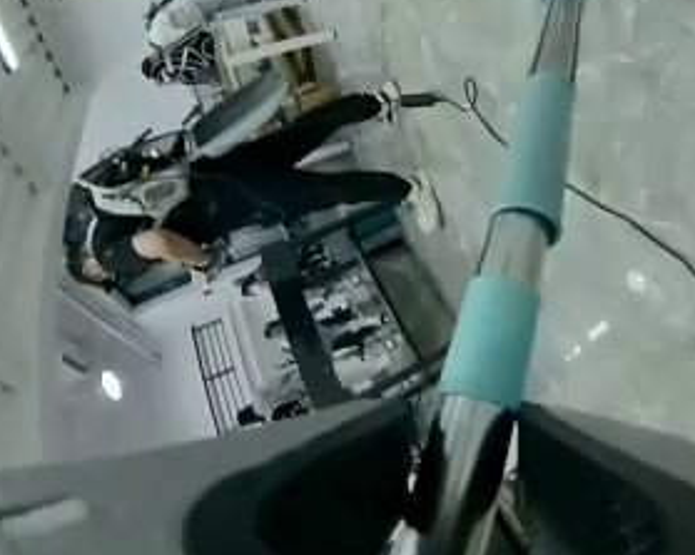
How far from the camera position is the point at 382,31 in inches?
55.76

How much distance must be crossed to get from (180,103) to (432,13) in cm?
449.0

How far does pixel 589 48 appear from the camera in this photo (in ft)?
1.664

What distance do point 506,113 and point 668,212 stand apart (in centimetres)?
50.7

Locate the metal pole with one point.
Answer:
(514, 205)

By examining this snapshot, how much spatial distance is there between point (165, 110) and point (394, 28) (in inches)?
167.04

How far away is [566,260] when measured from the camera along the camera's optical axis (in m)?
0.859

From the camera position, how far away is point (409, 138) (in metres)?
1.625

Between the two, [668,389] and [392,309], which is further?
[392,309]

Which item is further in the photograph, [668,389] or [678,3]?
[668,389]

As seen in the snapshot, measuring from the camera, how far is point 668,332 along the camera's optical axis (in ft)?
1.954

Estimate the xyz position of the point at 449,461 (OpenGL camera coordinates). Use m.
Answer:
(0.027, -0.055, -0.105)

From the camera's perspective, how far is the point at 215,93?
2.471m

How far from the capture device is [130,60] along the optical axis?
4019 millimetres

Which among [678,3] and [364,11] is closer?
[678,3]

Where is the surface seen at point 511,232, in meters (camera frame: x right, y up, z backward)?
(0.053, 0.014, -0.115)

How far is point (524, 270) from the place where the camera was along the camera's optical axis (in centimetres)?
11.1

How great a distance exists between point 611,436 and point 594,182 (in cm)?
76.4
